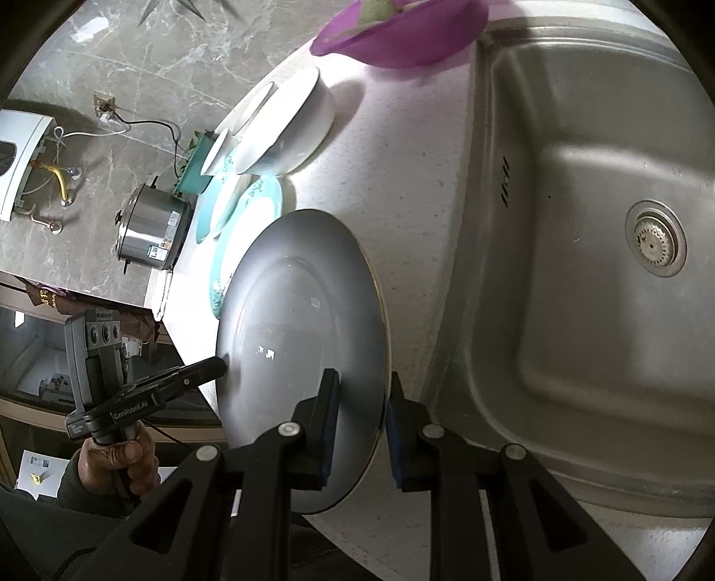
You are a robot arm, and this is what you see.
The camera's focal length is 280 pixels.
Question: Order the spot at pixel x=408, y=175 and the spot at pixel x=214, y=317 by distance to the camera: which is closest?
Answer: Between the spot at pixel x=408, y=175 and the spot at pixel x=214, y=317, the one more in the foreground is the spot at pixel x=408, y=175.

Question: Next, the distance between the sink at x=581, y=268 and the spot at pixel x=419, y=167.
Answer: The estimated distance from the spot at pixel x=419, y=167 to the sink at x=581, y=268 is 22.5 centimeters.

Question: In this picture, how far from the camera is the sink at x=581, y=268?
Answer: In camera coordinates, the sink at x=581, y=268 has a depth of 22.9 centimeters.

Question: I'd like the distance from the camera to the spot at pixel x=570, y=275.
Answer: Seen from the camera, the spot at pixel x=570, y=275 lies at a depth of 23.6 centimeters.

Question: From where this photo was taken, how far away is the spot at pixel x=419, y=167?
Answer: From where the picture was taken, the spot at pixel x=419, y=167 is about 15.7 centimeters away.

